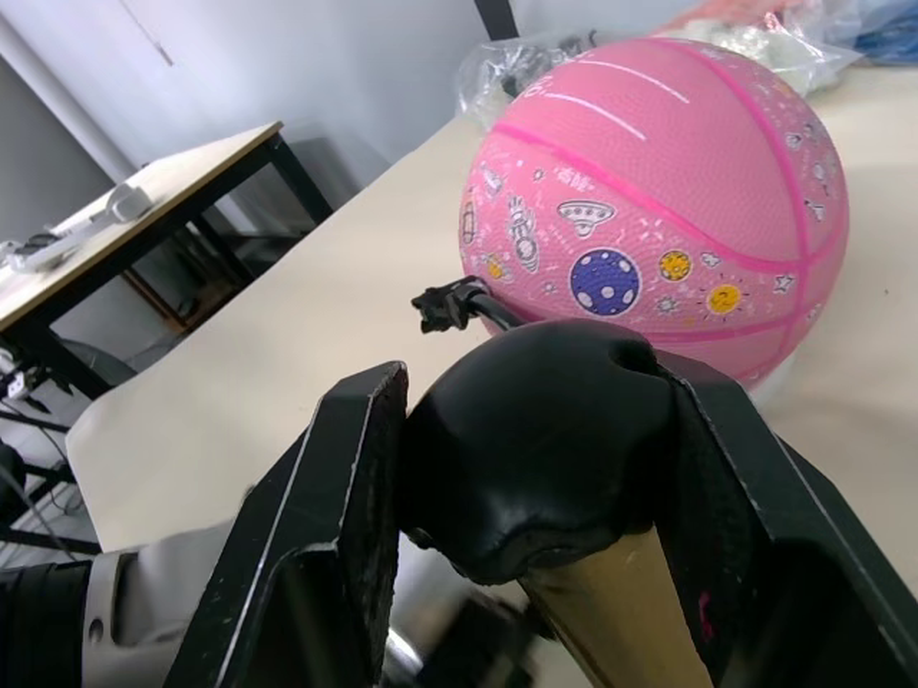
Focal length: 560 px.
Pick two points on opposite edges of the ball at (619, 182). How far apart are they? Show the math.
Physical size ≈ 15.5 cm
Edge pixels: (485, 142), (843, 249)
Apparent size = √((843 − 485)² + (249 − 142)²) = 374 px
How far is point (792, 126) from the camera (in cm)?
21.0
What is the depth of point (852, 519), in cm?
6.0
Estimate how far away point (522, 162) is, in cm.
22.9
